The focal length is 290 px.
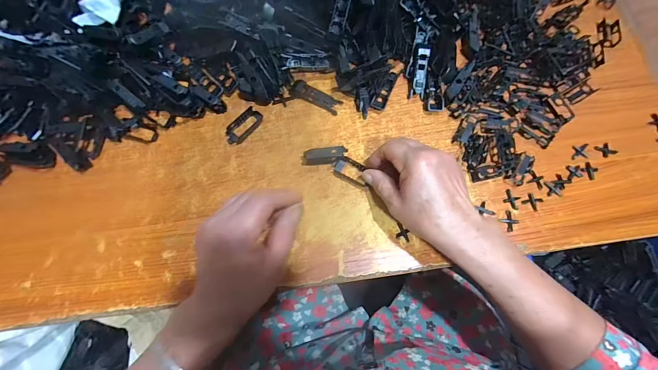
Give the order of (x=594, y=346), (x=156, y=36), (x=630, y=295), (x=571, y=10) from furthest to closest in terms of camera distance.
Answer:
(x=630, y=295), (x=571, y=10), (x=156, y=36), (x=594, y=346)

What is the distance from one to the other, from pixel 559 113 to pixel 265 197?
14.40 inches

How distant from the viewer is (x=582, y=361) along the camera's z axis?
24.0 cm

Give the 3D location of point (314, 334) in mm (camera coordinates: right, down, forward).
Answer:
(-18, 185, 361)

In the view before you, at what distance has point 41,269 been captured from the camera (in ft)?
1.018

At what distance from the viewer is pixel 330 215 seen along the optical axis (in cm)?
32.9

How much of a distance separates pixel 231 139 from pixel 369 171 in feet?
0.562

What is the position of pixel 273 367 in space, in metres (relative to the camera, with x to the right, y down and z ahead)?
(-0.062, 0.204, 0.327)

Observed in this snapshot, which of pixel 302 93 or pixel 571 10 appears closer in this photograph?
pixel 302 93

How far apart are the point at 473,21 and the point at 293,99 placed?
0.866ft

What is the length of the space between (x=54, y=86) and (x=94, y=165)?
9.9cm

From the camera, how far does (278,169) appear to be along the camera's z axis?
0.347 meters

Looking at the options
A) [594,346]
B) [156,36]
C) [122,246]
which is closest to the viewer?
[594,346]

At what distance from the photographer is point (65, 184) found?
0.334 meters

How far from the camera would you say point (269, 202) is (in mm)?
245

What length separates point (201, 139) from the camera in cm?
35.8

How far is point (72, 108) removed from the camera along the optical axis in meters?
0.340

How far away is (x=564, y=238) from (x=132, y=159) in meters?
0.503

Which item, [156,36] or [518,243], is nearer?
[518,243]

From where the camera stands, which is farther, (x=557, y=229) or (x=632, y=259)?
(x=632, y=259)

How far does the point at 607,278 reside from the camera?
0.707m

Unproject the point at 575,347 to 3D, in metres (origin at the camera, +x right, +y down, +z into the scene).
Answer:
(0.203, 0.134, 0.241)

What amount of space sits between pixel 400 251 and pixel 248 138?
22.1cm
